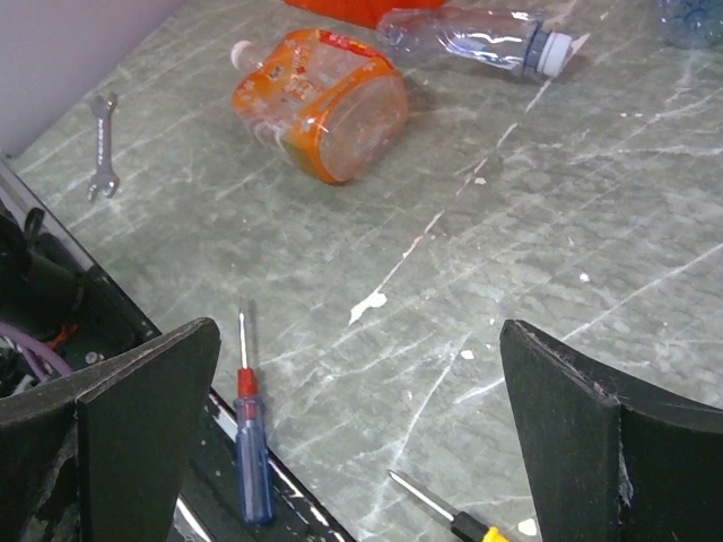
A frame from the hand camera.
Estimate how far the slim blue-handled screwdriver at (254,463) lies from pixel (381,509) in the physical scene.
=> Roughly 3.4 in.
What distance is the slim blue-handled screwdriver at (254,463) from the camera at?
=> Roughly 12.7 in.
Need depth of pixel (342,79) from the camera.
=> Roughly 15.5 in.
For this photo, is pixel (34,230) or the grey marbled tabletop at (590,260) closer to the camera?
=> The grey marbled tabletop at (590,260).
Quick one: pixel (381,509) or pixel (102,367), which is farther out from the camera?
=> Pixel (381,509).
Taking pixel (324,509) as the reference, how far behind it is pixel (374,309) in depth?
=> Roughly 2.0 in.
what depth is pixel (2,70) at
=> Roughly 22.5 in.
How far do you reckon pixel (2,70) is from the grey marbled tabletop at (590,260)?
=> Roughly 25.9 in.
